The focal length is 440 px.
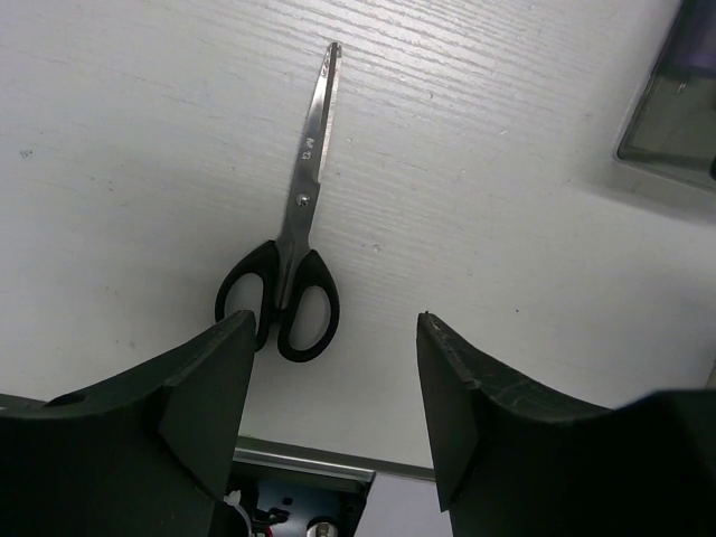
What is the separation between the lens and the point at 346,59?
0.199 metres

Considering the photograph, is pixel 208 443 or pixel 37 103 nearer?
pixel 208 443

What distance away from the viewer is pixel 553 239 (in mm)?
238

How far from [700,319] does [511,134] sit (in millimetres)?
172

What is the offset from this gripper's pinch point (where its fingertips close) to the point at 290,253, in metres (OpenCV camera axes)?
(-0.025, -0.027, 0.074)

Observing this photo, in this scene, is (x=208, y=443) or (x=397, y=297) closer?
(x=208, y=443)

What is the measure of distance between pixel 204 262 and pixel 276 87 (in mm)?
92

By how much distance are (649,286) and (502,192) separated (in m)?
0.111

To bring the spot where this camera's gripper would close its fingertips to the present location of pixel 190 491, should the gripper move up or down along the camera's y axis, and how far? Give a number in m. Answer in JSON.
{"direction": "down", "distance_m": 0.030}

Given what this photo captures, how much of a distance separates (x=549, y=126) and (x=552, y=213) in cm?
4.5

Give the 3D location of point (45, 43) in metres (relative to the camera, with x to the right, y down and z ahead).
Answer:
(-0.130, -0.098, 0.186)

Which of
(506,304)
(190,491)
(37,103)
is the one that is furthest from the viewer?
(506,304)

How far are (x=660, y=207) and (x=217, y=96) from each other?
0.238 m

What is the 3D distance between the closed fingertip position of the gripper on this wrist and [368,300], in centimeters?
9.2

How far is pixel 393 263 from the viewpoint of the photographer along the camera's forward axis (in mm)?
234

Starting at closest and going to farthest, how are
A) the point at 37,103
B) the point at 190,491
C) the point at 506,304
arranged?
the point at 190,491 → the point at 37,103 → the point at 506,304

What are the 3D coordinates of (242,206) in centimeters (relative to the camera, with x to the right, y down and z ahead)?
(-5.3, -3.3, 21.6)

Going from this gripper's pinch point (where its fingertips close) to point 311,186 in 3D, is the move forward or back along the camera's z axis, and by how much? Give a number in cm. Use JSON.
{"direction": "forward", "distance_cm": 6.5}

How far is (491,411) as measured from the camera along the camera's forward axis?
6.9 centimetres

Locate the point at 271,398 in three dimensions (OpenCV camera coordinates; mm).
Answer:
(-45, 73, 255)

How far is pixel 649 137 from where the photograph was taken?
0.224 metres

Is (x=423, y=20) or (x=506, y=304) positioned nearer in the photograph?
(x=423, y=20)

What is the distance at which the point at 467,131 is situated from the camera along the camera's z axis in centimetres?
21.5

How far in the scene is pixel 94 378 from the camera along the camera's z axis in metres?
0.240

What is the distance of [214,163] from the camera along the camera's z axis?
209mm

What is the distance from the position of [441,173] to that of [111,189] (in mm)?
161

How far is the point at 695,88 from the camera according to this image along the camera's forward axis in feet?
0.714
